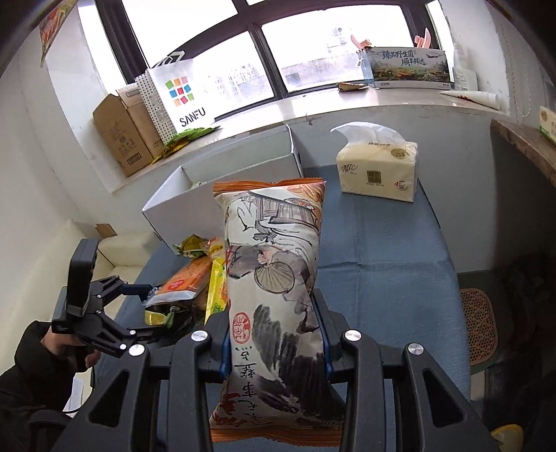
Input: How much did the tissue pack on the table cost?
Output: I can't tell from the photo.
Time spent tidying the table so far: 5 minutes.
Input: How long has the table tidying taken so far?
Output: It has taken 5 minutes so far.
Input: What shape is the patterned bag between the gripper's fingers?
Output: It is a tall, upright rectangle with slightly puffed sides.
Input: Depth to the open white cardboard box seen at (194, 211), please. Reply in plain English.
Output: 33.8cm or so.
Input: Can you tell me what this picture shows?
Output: A black gripper holds a tall, illustrated snack-style bag over a dark blue-grey table, with a white box, colourful packets and a tissue pack around it and windows behind.
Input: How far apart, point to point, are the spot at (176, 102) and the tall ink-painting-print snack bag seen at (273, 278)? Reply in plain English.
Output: Somewhere around 99.2cm.
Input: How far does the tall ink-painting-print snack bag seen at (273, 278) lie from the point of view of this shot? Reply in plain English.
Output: 8.8cm, roughly.
